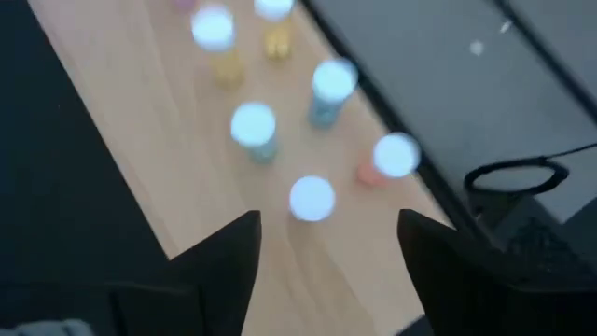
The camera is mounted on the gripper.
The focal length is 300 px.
Is 2 inches more than the distance from the fingertips to the white-capped bottle at pixel column 313, row 198? Return JSON.
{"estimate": false}
